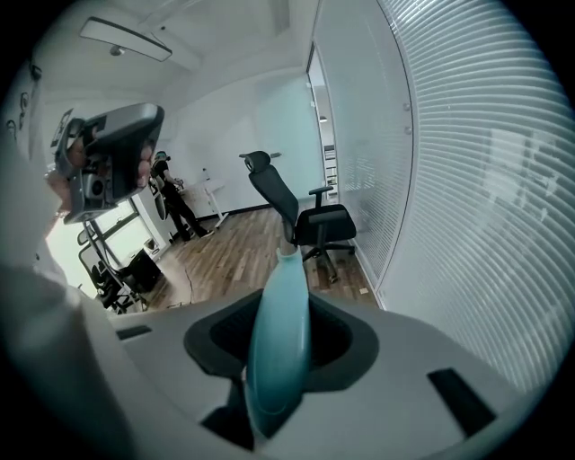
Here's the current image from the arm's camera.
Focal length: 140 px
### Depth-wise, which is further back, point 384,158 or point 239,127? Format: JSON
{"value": "point 239,127"}

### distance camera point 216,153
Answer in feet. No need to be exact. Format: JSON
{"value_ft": 8}

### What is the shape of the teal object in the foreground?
Long and rounded, narrowing at the top

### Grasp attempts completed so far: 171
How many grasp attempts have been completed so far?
171 grasp attempts

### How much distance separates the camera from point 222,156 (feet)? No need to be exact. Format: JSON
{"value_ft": 8}

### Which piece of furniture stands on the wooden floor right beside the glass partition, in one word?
Chair

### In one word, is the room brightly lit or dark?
Bright

